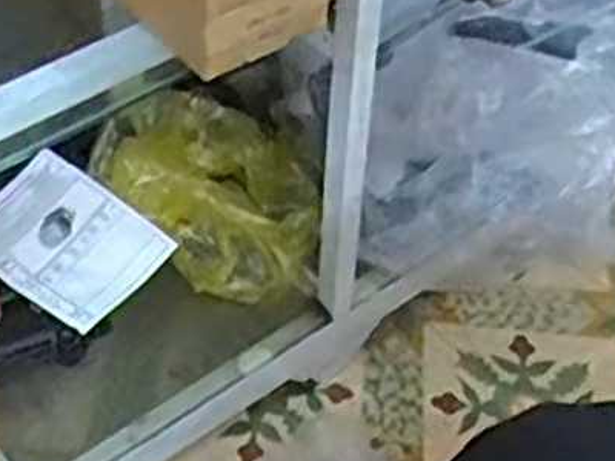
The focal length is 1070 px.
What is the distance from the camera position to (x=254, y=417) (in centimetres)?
112.2

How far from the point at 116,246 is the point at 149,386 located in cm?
17.8

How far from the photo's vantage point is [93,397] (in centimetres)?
112.3

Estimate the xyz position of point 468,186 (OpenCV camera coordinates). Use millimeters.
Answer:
(169, -47, 1148)

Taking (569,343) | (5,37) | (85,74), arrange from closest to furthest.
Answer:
(85,74) < (5,37) < (569,343)

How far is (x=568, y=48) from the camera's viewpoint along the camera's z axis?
3.383 feet

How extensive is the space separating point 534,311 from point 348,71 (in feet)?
1.594

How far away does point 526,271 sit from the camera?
1243mm

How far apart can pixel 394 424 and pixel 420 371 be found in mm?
76

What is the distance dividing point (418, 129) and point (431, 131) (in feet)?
0.048

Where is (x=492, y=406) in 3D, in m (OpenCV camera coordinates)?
(0.191, 0.182, 1.134)

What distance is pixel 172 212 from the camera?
1.095 m

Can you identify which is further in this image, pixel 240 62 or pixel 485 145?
pixel 485 145

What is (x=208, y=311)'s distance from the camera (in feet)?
3.736

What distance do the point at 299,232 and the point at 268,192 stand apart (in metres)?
0.056

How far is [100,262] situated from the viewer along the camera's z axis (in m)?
1.056

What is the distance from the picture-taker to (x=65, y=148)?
1112mm

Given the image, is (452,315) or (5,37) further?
(452,315)

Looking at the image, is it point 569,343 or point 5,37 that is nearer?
point 5,37

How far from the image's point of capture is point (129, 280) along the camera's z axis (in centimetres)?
105.3

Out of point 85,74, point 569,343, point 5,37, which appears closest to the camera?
point 85,74

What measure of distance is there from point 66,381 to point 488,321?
18.42 inches

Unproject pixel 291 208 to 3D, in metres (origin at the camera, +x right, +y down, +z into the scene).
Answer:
(-0.017, -0.023, 1.098)
